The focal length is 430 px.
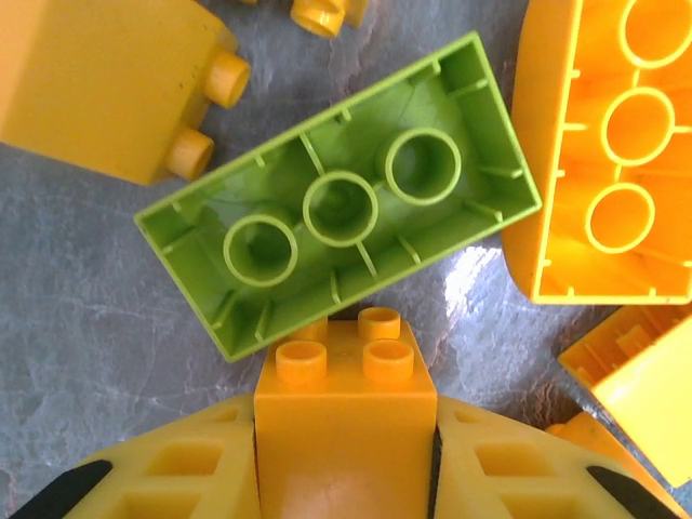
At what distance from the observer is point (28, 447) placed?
0.355 ft

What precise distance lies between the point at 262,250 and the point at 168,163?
0.025 m

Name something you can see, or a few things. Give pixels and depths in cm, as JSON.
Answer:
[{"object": "upturned lime green brick", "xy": [341, 200], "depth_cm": 8.5}, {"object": "small orange brick", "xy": [344, 378], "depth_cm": 8.0}]

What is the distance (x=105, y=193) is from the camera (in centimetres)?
9.2

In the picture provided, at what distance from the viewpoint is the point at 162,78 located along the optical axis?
0.070 m

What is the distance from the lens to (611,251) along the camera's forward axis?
7.8 centimetres

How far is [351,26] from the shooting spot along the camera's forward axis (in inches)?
3.30

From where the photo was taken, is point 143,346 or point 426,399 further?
point 143,346

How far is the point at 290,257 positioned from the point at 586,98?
0.060m

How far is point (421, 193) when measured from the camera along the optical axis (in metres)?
0.077

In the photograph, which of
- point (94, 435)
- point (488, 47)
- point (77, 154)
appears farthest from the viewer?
point (94, 435)

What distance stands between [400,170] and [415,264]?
2.2cm

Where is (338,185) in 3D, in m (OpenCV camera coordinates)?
(0.000, -0.014, 0.082)

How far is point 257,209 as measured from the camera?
0.079 m

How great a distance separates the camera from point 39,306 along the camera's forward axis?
0.098 m

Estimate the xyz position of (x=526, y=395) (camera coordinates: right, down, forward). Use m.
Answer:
(0.049, 0.035, 0.111)

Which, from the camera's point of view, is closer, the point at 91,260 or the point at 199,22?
the point at 199,22
